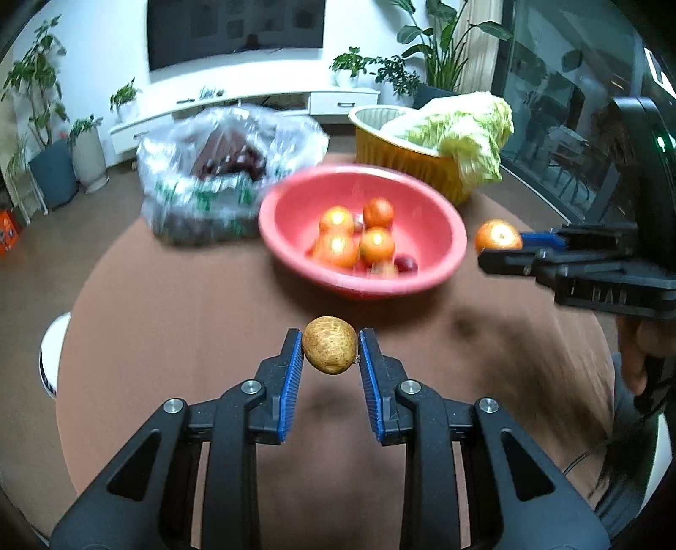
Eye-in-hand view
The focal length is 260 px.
Is it the point at column 247, row 290 or the brown table at pixel column 169, row 339 that's farther from the camera? Tell me briefly.
the point at column 247, row 290
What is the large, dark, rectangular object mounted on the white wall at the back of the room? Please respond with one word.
Television
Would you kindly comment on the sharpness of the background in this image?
The background appears somewhat soft and lacks fine detail.
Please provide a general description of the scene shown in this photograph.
A two-jawed gripper holds a small, brown, potato-like item above a round brown table, while a second gripper at the right holds an orange fruit. On the table are a pinkish-red bowl of fruit, a clear plastic bag with dark contents, and a yellow container holding a leafy vegetable. Potted plants and a white cabinet are visible in the background.
What's the distance to the point at column 529, row 340 from the camera position? Tell me briefly.
0.206 metres.
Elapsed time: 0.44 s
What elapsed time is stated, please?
The stated elapsed time is 0.44 s.
Which is at a greater distance from the camera, the point at column 407, row 257 or the small brown fruit at pixel column 329, row 345? Tell me briefly.
The point at column 407, row 257, by depth.
